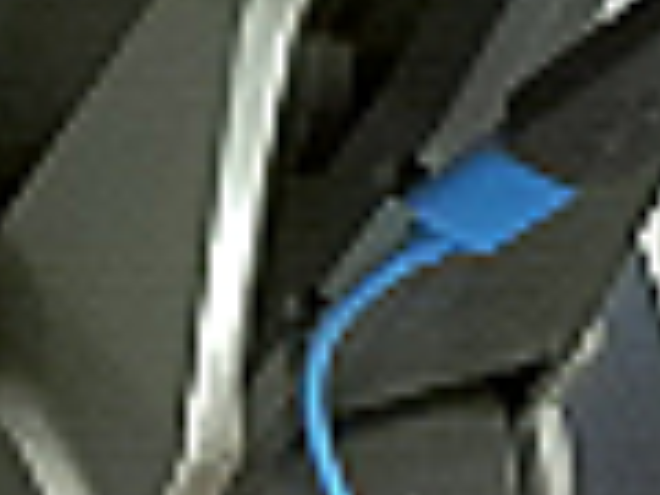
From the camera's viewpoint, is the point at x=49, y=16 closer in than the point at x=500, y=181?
No
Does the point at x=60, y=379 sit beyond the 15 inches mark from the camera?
No
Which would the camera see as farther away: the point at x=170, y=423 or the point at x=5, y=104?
The point at x=5, y=104
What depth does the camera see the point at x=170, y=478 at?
7 inches
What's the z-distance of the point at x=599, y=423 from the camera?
52 inches
